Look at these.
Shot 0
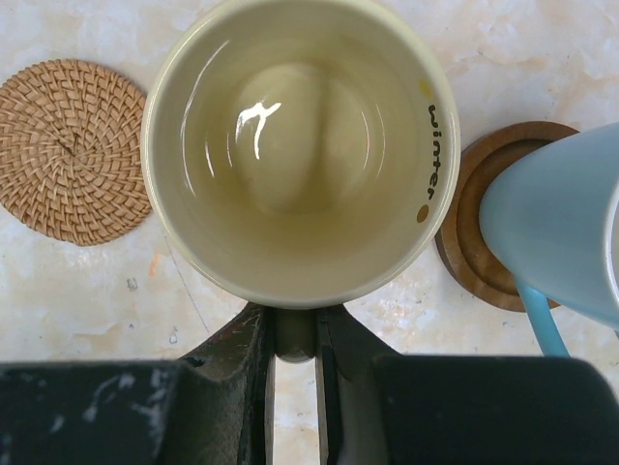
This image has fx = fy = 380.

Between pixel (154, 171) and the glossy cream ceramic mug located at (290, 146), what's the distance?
Approx. 4.8 cm
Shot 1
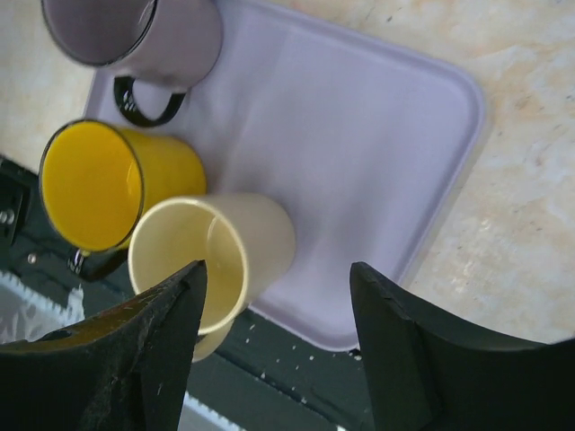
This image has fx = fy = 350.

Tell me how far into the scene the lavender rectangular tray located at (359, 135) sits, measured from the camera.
Approx. 25.7 cm
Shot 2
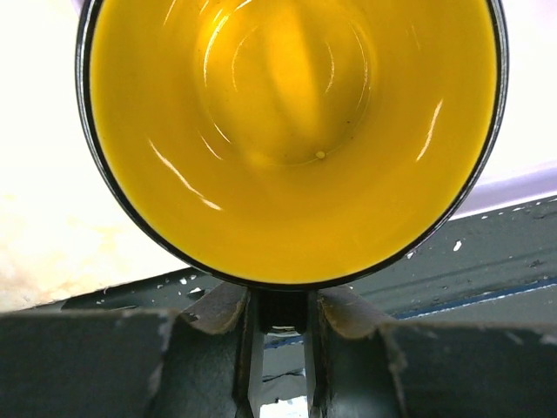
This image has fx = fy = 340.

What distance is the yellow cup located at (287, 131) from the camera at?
Approx. 14.0 cm
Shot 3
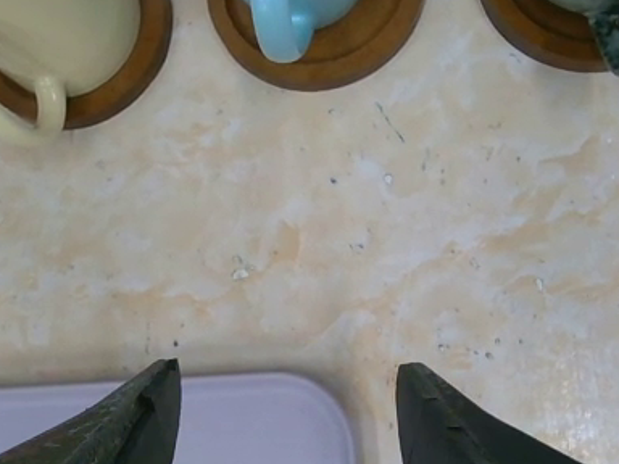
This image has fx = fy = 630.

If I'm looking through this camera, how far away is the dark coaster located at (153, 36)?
Approx. 32.9 cm
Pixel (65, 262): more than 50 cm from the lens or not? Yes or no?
No
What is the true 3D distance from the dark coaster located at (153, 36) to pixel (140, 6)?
Approx. 1.9 cm
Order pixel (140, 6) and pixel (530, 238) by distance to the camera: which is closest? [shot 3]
Pixel (530, 238)
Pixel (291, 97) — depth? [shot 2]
Approx. 13.8 cm
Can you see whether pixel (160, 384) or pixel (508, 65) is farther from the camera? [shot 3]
Pixel (508, 65)
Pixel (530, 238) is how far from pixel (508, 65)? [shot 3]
Approx. 8.4 cm
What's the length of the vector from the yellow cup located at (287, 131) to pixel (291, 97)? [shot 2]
Approx. 1.4 cm
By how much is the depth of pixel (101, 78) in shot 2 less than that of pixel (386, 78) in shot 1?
17.1 cm
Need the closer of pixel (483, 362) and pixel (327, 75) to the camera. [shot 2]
Pixel (483, 362)
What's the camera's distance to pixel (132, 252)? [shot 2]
Approx. 19.3 cm
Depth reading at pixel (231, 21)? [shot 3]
Approx. 32.3 cm
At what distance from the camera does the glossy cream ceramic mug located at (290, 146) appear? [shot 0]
Approx. 12.9 cm
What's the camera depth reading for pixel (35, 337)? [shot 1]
Approx. 37.4 cm
